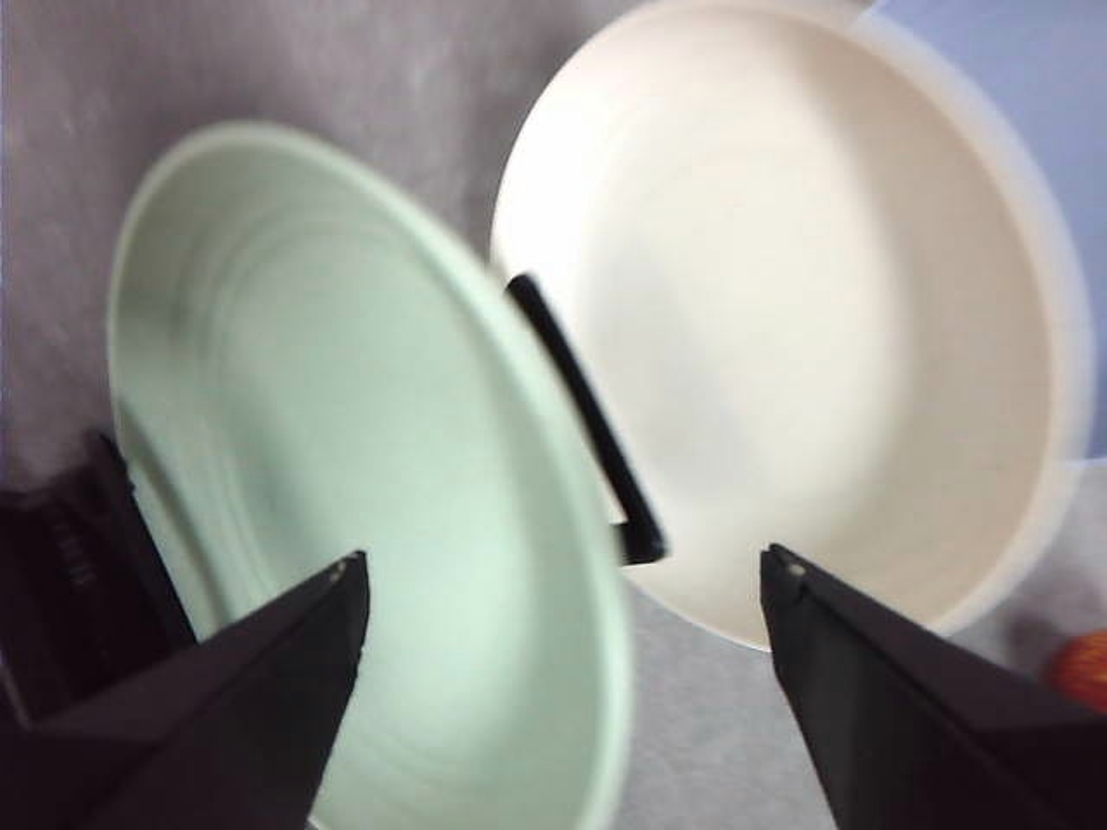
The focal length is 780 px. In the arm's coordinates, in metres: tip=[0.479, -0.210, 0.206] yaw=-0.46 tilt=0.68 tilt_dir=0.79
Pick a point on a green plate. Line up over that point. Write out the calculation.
Green plate: at (332, 389)
Spot straight below the gripper: (505, 594)
Offset right in the image ≈ -0.045 m
Offset up in the image ≈ 0.056 m
Image right, in the arm's axes = (cos(yaw), sin(yaw)) = (cos(-0.46), sin(-0.46)) = (0.896, -0.444)
Image up, in the arm's axes = (-sin(yaw), cos(yaw)) = (0.444, 0.896)
Move = offset right × image right + offset up × image up = -0.045 × (0.896, -0.444) + 0.056 × (0.444, 0.896) = (-0.015, 0.070) m
Target = tip + move = (0.479, -0.210) + (-0.015, 0.070) = (0.464, -0.140) m
Distance to move = √((-0.015)² + 0.070²) = 0.072 m
Lined up already (within 0.02 m)? 0.072 ≥ 0.02, so no
